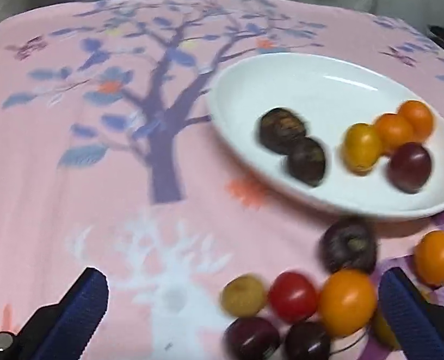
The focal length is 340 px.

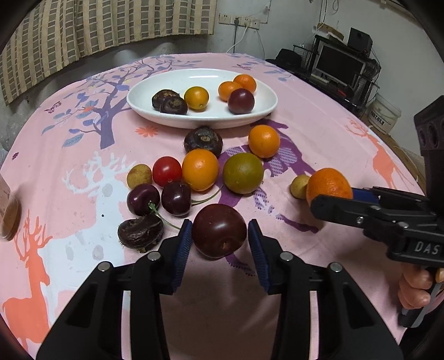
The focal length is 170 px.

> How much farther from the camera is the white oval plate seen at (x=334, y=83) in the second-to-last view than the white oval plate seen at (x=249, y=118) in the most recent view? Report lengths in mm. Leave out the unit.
182
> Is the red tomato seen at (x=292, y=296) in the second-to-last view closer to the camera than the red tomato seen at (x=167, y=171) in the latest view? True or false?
false
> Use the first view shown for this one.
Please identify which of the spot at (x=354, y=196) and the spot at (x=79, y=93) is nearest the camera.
spot at (x=354, y=196)
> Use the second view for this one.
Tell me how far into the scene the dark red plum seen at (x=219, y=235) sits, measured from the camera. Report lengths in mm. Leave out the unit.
105
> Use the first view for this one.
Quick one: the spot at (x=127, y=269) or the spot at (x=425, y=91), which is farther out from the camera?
spot at (x=425, y=91)
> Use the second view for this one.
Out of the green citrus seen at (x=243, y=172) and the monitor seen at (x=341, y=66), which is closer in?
green citrus
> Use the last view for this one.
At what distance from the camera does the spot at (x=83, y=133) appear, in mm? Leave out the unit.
205
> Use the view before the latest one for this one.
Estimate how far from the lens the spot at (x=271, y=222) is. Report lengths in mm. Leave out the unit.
234
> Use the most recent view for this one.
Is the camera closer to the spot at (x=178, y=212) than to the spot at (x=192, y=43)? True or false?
true
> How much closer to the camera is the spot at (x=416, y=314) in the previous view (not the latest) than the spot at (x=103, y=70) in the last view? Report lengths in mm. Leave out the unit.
595
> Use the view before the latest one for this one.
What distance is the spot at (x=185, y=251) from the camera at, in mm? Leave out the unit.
212
